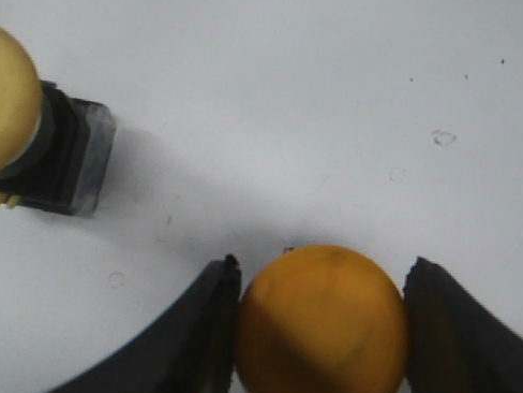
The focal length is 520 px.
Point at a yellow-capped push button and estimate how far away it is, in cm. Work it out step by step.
Location: (10, 84)
Edges: (11, 35), (11, 162)
Span in pixels = 162 - 35 = 127 px
Physical span ~ 2.7 cm
Depth = focal length * physical span / span in pixels = 520 * 2.7 / 127 = 11.1 cm
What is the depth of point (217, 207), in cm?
18.7
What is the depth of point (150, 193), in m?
0.184
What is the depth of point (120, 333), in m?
0.176
